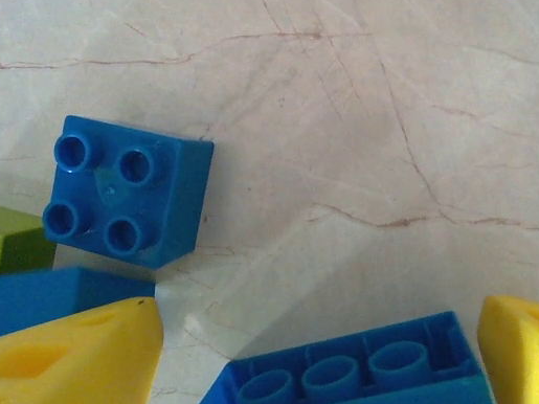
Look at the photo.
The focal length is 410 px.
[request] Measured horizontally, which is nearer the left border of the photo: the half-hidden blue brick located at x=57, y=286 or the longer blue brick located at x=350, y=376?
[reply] The half-hidden blue brick
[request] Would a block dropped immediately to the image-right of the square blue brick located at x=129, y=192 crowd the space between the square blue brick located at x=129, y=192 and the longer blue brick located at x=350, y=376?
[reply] Yes
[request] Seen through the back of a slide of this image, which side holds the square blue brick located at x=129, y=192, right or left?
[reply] Right
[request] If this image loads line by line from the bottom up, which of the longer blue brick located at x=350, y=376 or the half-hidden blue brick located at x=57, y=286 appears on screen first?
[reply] The longer blue brick
